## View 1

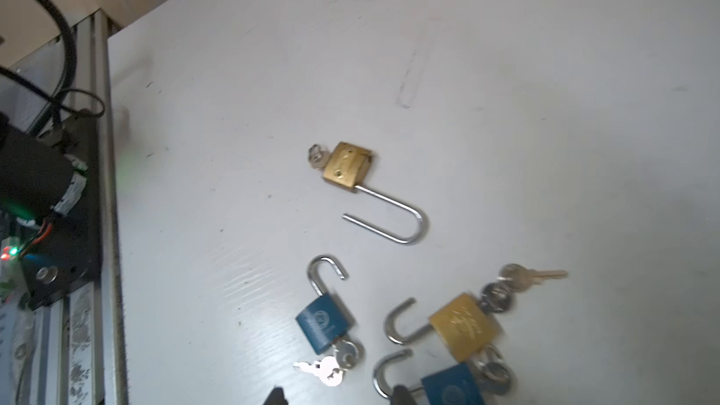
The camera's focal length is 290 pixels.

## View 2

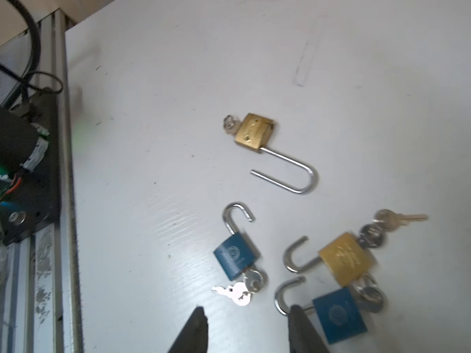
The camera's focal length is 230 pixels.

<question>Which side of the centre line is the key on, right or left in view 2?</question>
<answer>right</answer>
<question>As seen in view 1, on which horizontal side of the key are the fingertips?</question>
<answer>left</answer>
